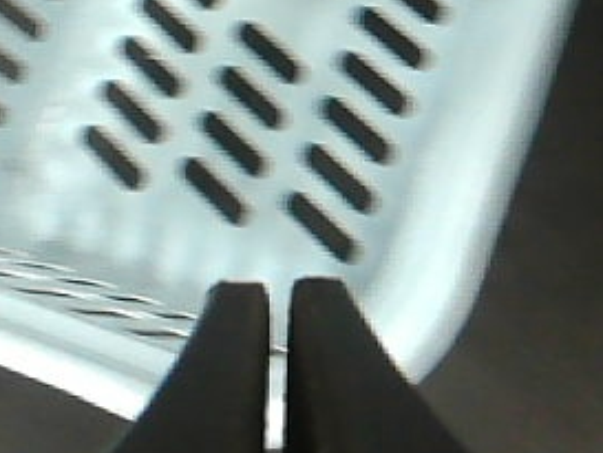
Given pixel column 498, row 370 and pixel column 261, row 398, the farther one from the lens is pixel column 498, row 370.
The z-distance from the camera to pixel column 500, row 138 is 9 in.
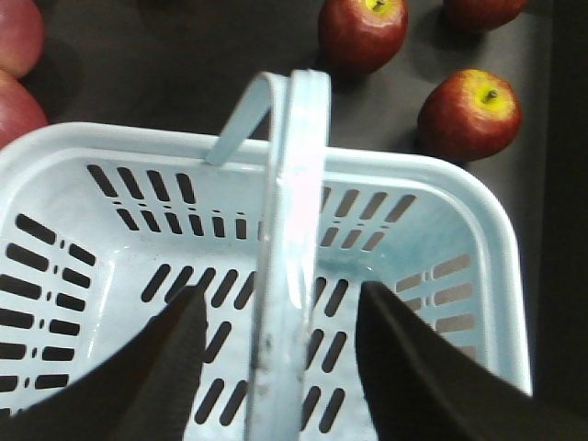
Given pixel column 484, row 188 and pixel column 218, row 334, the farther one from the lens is pixel column 218, row 334.
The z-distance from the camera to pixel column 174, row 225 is 13 in.
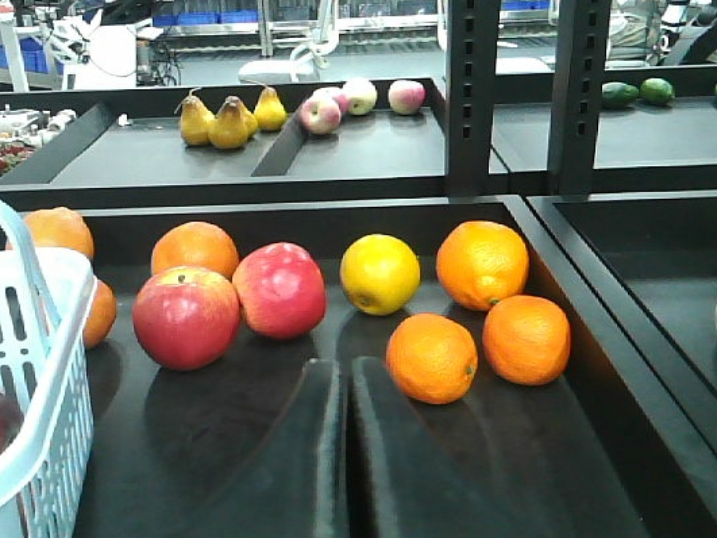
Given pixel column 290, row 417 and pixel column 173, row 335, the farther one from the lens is pixel column 173, row 335.
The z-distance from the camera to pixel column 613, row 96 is 59 in.
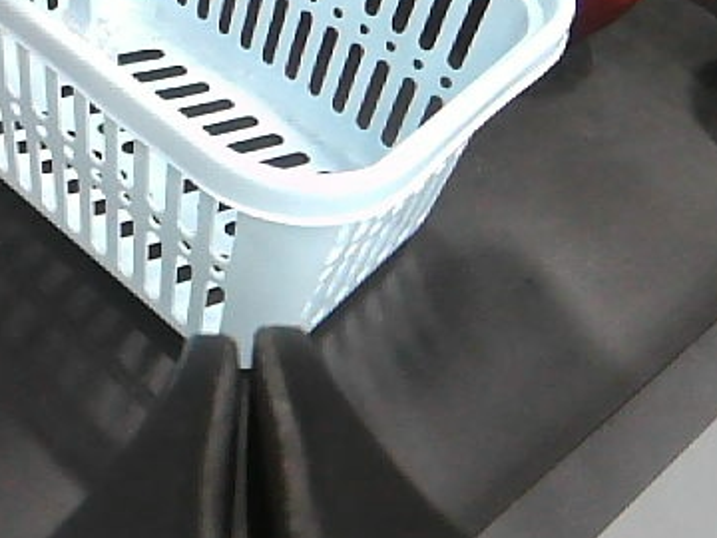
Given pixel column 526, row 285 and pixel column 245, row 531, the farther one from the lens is pixel column 526, row 285.
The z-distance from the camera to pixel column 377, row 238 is 17 in.
